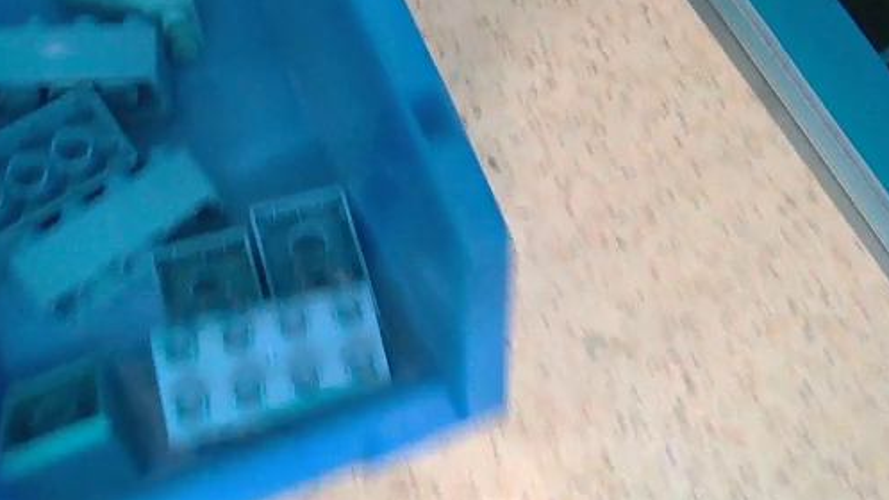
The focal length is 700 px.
To move the light blue lego at pixel (0, 191) onto the spot where the light blue brick at pixel (240, 374) is, which way and how far in camera left/right, up/down and forward/back? (in mm) Count right and up and forward as positive.
(81, -54, -24)
Is the width of the light blue brick at pixel (240, 374) larger than 70 millimeters?
No
